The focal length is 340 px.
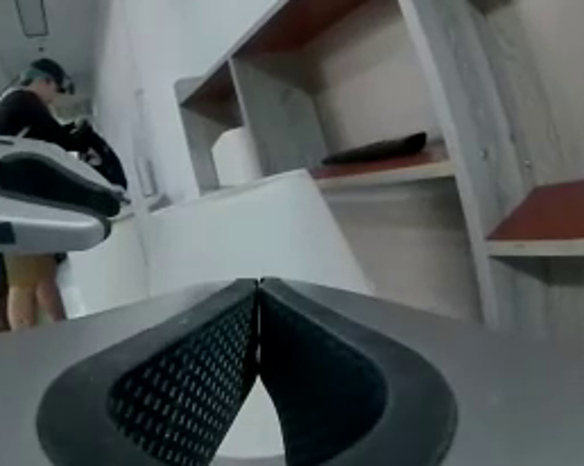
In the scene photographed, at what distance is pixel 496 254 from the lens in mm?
250

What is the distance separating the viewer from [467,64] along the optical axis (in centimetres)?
25.1

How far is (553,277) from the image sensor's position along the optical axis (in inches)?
13.36

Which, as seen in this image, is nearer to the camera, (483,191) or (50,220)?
(50,220)

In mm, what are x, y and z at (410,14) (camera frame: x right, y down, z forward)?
(95, -159, 216)

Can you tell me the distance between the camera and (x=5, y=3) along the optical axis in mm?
1900

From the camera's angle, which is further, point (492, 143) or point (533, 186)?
point (533, 186)

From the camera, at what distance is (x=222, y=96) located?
2.365 ft

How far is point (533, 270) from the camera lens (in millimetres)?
317

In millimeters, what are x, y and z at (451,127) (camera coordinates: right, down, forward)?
(121, -72, 237)

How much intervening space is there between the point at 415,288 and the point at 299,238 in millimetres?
332

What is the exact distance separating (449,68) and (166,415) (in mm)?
275

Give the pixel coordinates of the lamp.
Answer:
(227, 229)

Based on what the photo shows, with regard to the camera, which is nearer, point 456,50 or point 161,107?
point 456,50

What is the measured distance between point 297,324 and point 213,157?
66.2cm

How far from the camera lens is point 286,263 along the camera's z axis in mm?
240

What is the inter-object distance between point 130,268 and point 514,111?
1.341m

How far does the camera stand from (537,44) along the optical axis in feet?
0.830
